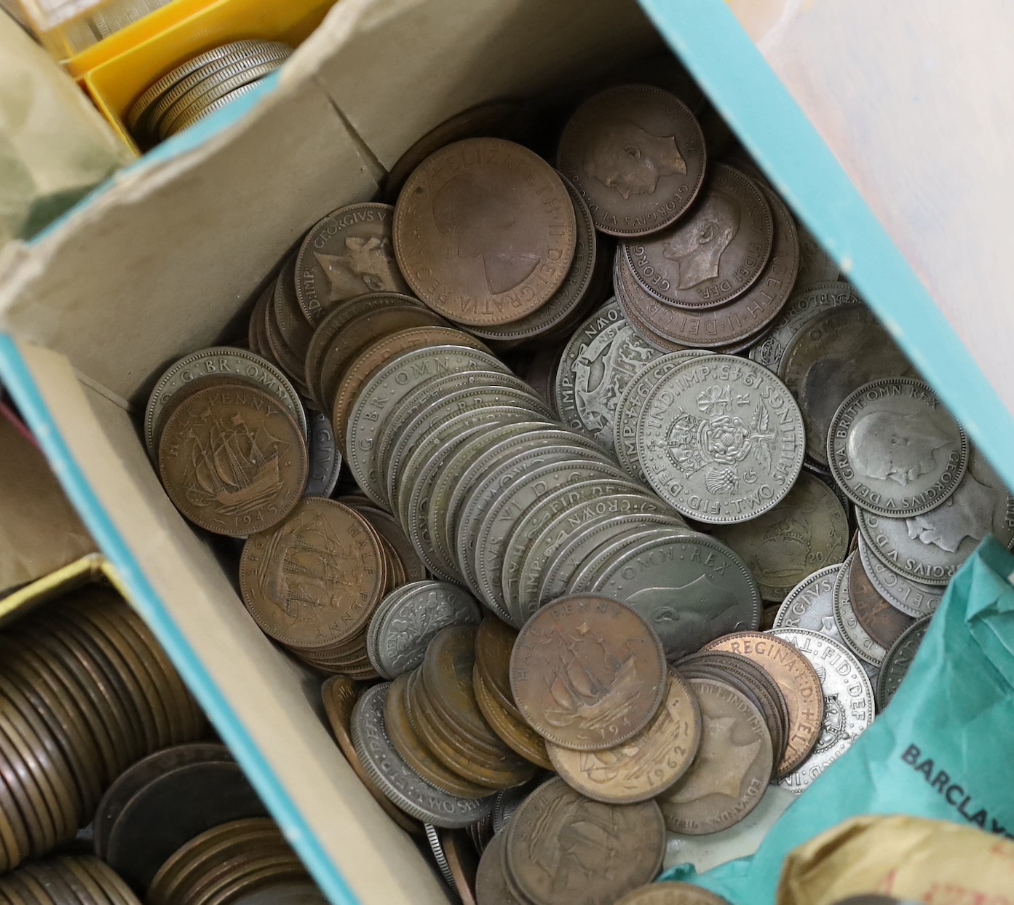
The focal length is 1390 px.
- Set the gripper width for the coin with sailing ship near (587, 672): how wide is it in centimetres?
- 2.4 cm
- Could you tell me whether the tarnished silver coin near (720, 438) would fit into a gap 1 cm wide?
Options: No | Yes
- No
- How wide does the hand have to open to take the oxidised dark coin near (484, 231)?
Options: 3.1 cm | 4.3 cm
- 3.1 cm
